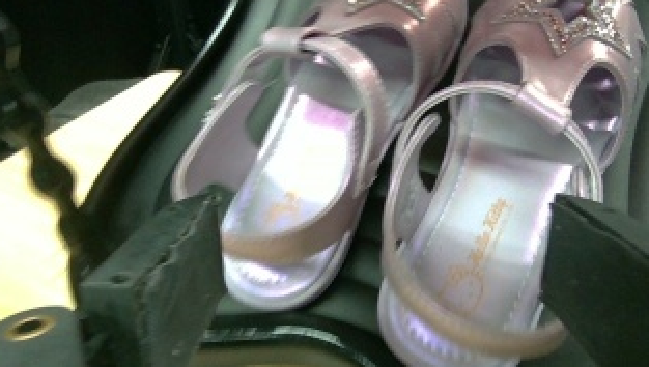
### Say the depth of the point at x=119, y=71. Measure in metres.
1.8 m

### How far into the scene is the point at x=494, y=54, counting from the camera, in metres?
0.2 m

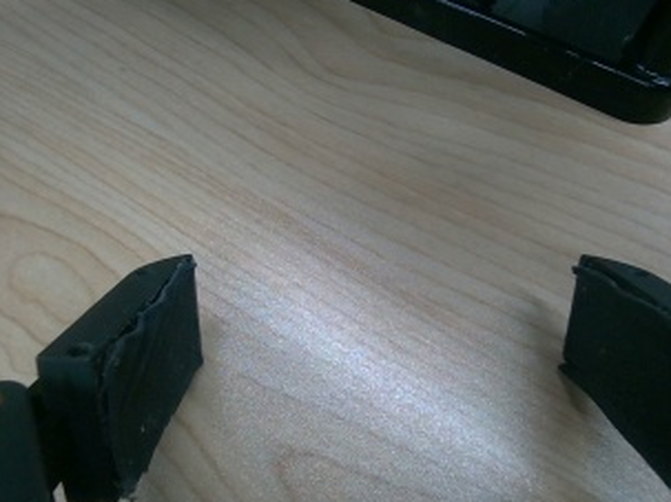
### Say the depth of the point at x=548, y=379. Measure in metres.
0.1 m

### How far into the scene is the point at x=315, y=469, counting from the camera, in metres?
0.1 m

